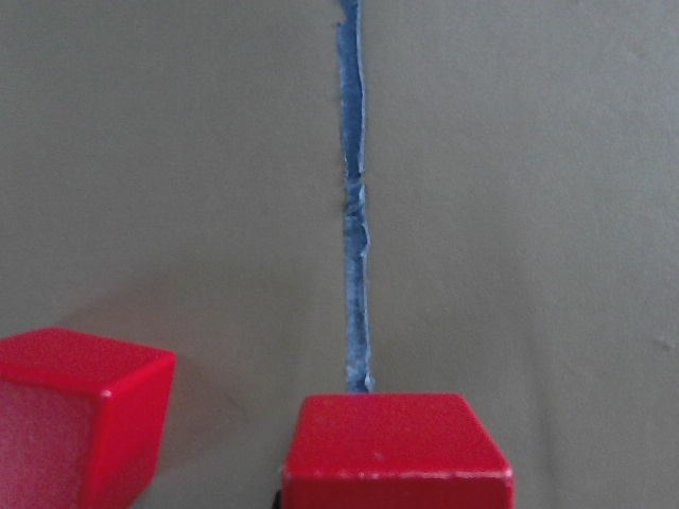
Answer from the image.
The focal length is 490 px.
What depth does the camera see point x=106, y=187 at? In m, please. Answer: 0.175 metres
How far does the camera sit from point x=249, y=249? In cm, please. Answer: 17.4 centimetres
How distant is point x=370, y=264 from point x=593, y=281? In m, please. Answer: 0.078 metres
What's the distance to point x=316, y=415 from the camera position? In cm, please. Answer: 12.9 centimetres
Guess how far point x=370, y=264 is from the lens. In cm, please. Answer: 17.3 centimetres
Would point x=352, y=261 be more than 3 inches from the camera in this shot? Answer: yes
